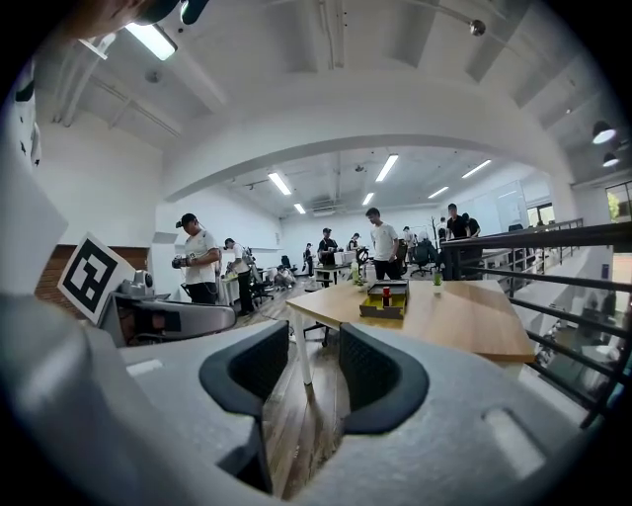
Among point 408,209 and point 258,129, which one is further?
point 408,209

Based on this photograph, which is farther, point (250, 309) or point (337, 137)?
point (250, 309)

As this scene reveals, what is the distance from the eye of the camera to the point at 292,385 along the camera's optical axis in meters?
0.976

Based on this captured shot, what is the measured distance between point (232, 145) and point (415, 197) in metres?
6.604

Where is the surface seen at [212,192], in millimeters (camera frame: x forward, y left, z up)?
(2992, 2409, 1401)

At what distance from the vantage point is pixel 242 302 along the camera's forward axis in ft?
9.180

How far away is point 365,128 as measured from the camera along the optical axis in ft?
3.965

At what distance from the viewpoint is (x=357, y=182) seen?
16.990 ft

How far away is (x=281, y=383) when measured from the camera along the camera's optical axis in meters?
0.998

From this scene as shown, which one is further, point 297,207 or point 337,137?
point 297,207

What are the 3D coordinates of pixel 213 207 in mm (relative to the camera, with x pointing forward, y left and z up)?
(3025, 2358, 1038)

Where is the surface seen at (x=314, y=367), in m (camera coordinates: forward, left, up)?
(1.180, 0.002, -1.073)

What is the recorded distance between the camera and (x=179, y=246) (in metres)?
2.049

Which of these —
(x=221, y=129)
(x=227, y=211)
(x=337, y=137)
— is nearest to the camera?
(x=337, y=137)

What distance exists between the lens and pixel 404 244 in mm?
3250

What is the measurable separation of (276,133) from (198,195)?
241.0 cm

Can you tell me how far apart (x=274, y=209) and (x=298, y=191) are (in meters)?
1.404

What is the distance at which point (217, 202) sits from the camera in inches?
124.25

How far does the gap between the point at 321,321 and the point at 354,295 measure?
1.052ft

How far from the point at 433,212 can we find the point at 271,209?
6.928m

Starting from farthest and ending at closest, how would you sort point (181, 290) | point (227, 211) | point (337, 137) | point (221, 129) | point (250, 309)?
point (227, 211)
point (250, 309)
point (181, 290)
point (221, 129)
point (337, 137)

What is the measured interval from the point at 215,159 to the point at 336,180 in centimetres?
400.1

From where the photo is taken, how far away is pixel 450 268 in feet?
3.951
